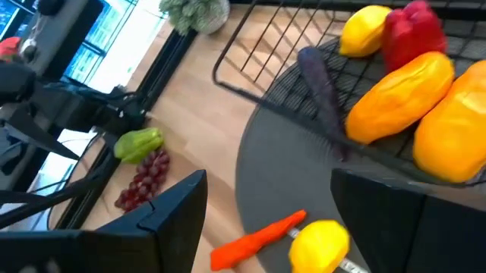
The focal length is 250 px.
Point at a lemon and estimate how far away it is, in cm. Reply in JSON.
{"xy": [320, 249], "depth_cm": 24.4}
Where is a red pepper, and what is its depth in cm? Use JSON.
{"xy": [414, 37], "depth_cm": 24.2}
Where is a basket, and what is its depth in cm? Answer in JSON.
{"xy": [304, 23], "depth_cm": 41.4}
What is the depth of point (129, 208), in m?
0.438
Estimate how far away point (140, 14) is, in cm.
314.4
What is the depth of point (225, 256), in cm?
31.7
